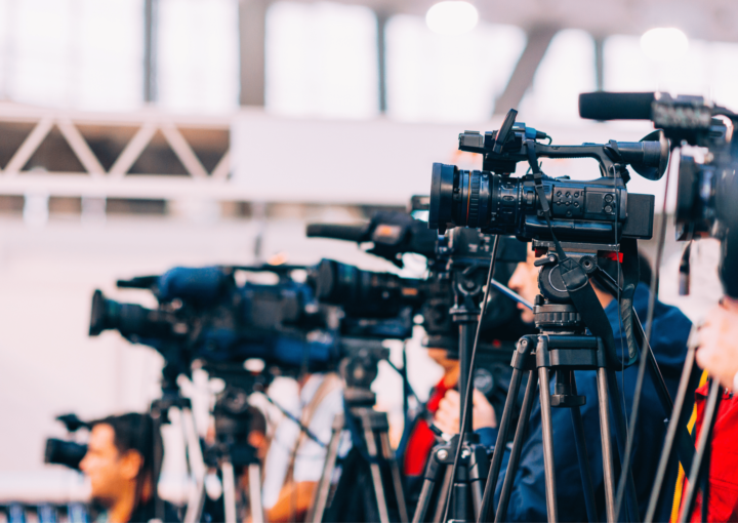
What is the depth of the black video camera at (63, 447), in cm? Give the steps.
Endpoints: (74, 413), (61, 464)
Real size ≈ 12.8 cm
Size in pixels = √((74 - 61)² + (464 - 413)²) = 53 px
Focal length ≈ 1870 px
Distance from the camera = focal length × real size / size in pixels = 1870 × 12.8 / 53 = 451.6 cm
